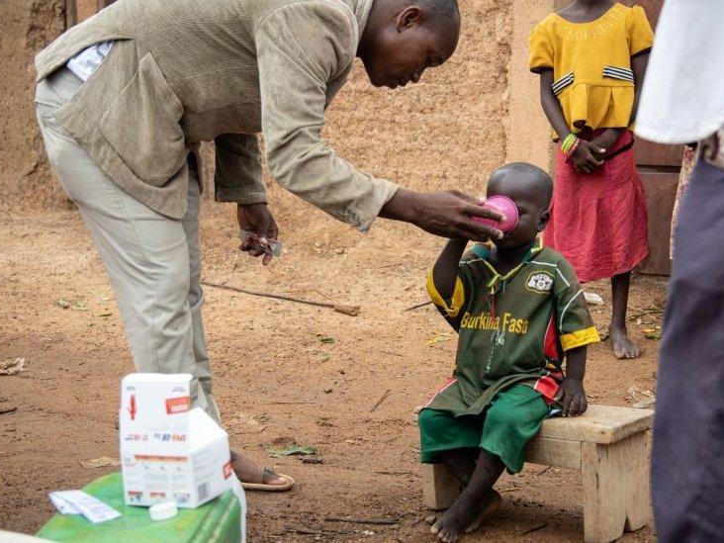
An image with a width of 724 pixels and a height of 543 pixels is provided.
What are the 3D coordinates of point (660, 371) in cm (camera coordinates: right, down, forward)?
(50, 17, 172)

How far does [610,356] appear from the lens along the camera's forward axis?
518 centimetres

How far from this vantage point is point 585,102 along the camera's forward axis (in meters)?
4.87

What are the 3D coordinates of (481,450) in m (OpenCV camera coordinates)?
(0.36, 0.54, 3.15)

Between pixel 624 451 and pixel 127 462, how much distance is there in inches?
60.8

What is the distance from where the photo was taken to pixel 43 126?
3.05 meters

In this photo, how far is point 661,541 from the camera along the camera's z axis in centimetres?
170

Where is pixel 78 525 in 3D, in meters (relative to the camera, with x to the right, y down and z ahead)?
(-0.61, 0.54, 2.24)

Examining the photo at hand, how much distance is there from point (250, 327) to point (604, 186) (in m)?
2.09

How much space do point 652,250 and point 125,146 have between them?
12.9 ft

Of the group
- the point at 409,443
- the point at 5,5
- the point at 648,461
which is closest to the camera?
the point at 648,461

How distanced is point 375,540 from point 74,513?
1123mm

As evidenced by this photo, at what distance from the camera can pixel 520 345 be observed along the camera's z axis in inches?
124

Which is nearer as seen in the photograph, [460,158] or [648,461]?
[648,461]

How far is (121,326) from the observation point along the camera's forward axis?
19.3 ft

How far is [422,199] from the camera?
2.72 meters

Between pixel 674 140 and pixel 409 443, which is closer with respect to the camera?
pixel 674 140

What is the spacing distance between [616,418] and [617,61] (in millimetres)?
2365

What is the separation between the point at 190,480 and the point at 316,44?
1.15 meters

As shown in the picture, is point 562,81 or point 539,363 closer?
point 539,363

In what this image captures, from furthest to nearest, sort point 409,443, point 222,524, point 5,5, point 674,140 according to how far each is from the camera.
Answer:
point 5,5, point 409,443, point 222,524, point 674,140

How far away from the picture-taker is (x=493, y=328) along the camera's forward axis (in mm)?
3194

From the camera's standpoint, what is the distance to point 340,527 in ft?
10.6
